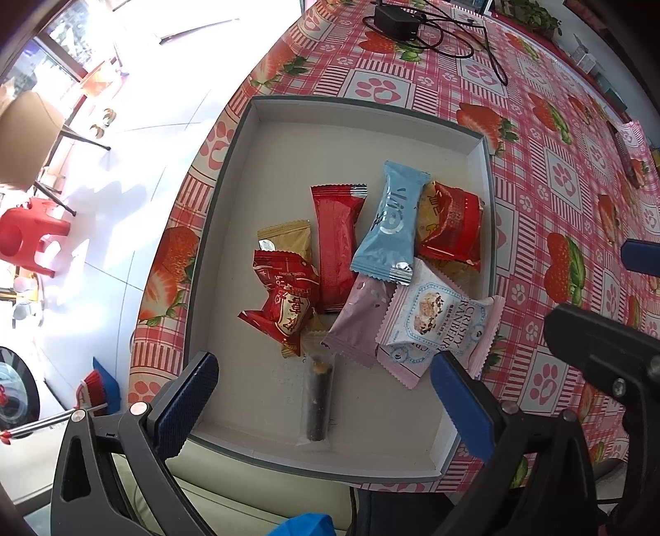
From the camera, pixel (252,111) is more distant than pixel (454,243) by three centimetres.
Pixel (241,96) lies at roughly eighteen centimetres from the camera.
The distance between the lens and pixel (342,316) is fourteen centimetres.
Pixel (487,125) is at a depth of nineteen centimetres.
The distance between the camera and pixel (422,196) comes out to seventeen centimetres.
Pixel (487,125) lies at a distance from pixel (342,316) of about twenty-five centimetres.
The image puts pixel (316,351) at a depth of sixteen centimetres.
From pixel (252,111) to pixel (241,96) it is three centimetres.
